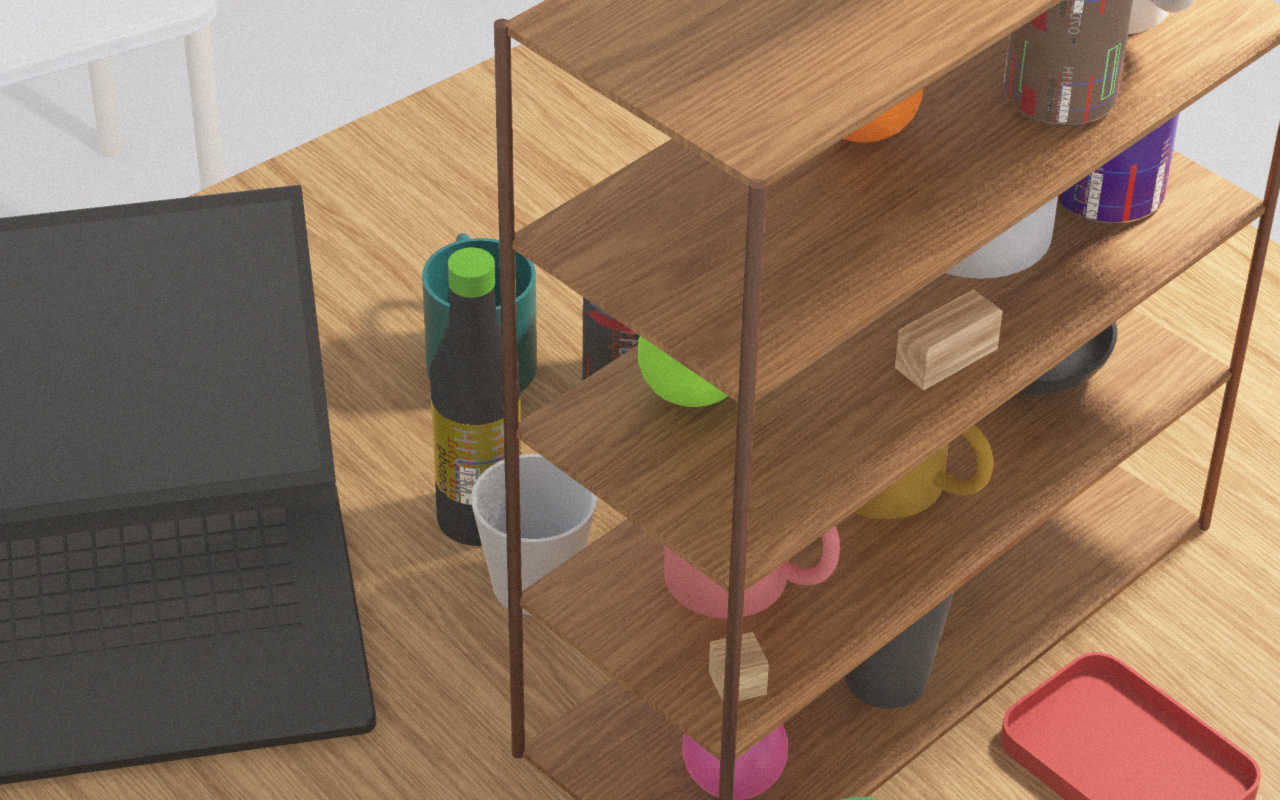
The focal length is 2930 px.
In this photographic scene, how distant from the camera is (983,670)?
6.372ft

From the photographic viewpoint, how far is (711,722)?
5.639 ft

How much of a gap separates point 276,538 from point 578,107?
54.6cm

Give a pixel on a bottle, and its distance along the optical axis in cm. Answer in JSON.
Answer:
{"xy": [467, 393], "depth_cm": 193.2}

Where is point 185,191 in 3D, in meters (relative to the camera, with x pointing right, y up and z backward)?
(-0.547, 0.251, -3.529)

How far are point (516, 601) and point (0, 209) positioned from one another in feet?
6.159

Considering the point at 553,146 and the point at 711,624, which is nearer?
the point at 711,624

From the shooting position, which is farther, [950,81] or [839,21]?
[950,81]

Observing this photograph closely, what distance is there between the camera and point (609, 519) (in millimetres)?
2048

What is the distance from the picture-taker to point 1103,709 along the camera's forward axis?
75.65 inches

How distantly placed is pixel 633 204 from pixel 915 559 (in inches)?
13.21

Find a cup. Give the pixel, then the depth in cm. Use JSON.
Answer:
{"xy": [543, 520], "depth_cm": 200.3}

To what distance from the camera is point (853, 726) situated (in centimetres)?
190.5

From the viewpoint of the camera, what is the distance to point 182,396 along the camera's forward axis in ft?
6.656

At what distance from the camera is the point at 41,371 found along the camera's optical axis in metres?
2.010

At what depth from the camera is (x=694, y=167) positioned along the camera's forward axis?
1.645 metres

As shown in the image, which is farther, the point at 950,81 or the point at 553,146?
the point at 553,146

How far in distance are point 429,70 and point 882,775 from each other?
6.556ft

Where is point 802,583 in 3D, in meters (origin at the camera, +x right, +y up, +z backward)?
(0.098, -0.111, -1.768)
